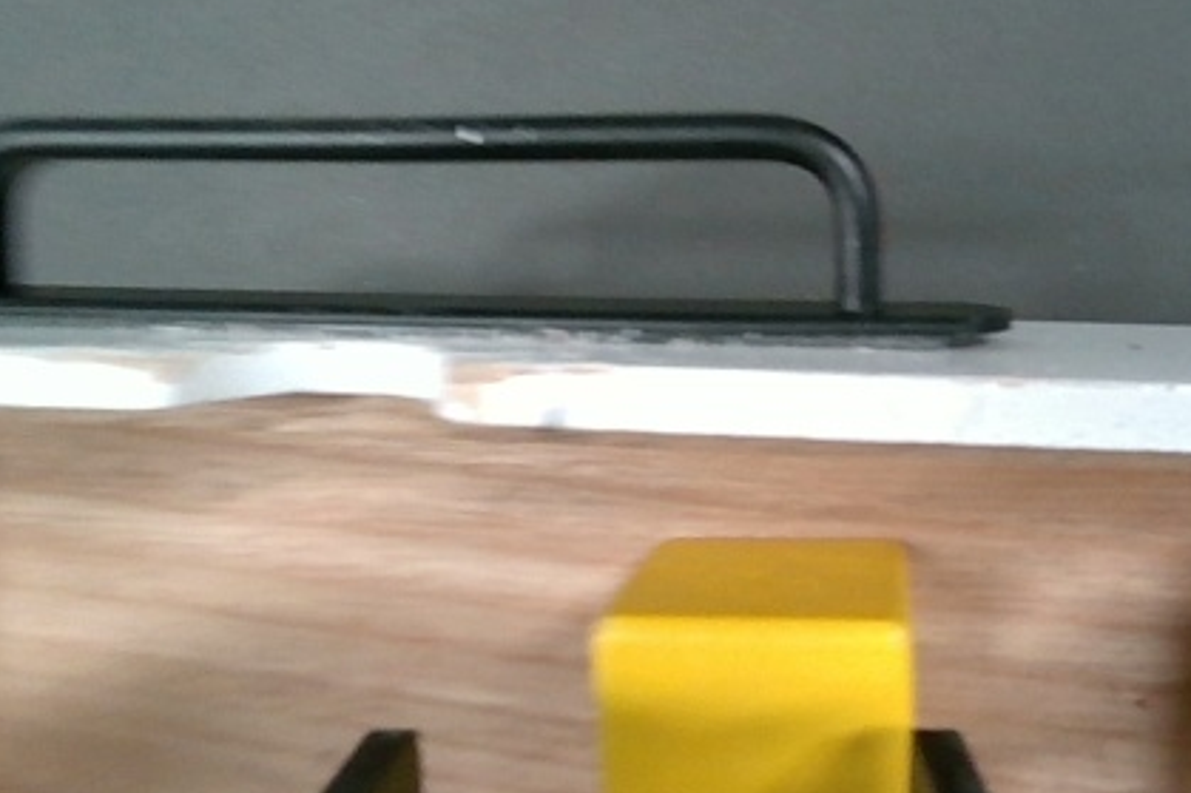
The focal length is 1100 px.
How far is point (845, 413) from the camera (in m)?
0.14
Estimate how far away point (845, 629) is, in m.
0.16
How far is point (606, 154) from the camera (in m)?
0.17
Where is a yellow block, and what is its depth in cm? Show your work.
Position in the image: (751, 660)
Opposite edges: (604, 729), (911, 729)
Span in the image = 911 - 604 = 307 px
True span ~ 4.5 cm
Depth = focal length * true span / span in the image = 1100 * 4.5 / 307 = 16.1 cm
